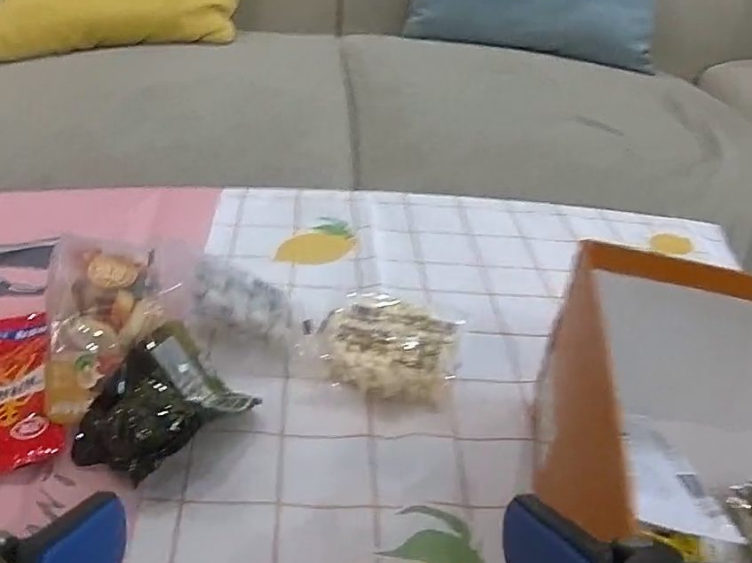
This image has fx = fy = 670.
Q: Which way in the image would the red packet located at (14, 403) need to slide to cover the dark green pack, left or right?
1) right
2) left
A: 1)
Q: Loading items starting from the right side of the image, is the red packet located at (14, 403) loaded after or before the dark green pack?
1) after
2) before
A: 1)
